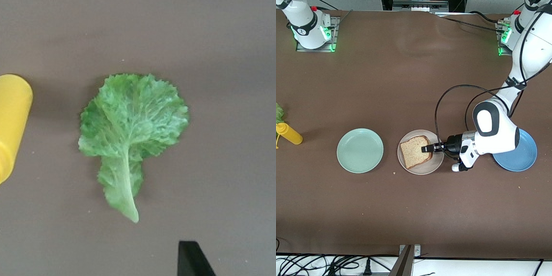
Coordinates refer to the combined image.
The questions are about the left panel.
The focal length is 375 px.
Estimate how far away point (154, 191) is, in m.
0.469
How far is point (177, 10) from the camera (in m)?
0.373
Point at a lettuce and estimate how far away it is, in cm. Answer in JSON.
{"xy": [131, 126], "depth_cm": 40.7}
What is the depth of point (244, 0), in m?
0.371
